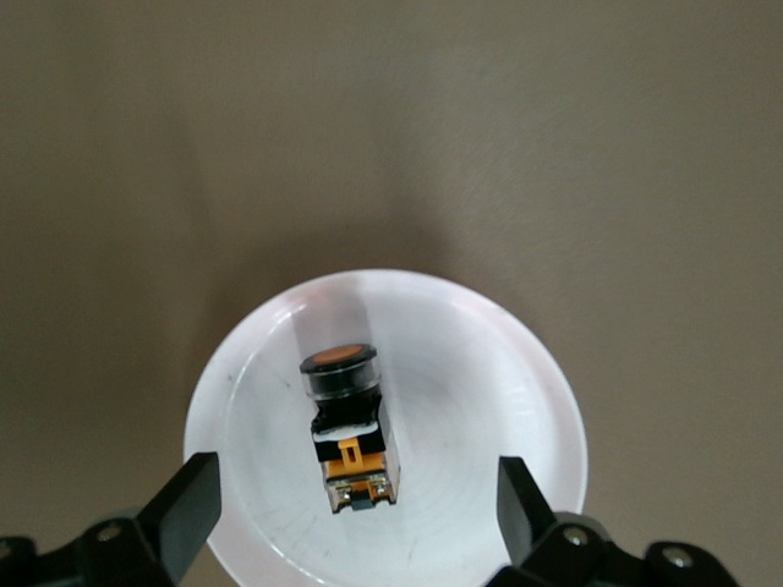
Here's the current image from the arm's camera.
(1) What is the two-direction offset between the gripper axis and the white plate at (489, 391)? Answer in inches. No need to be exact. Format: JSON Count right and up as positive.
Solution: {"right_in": 2, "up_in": 0}
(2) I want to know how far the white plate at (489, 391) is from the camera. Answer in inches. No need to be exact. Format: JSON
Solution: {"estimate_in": 9}
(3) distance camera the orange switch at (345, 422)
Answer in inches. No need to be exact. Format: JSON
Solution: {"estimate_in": 7}
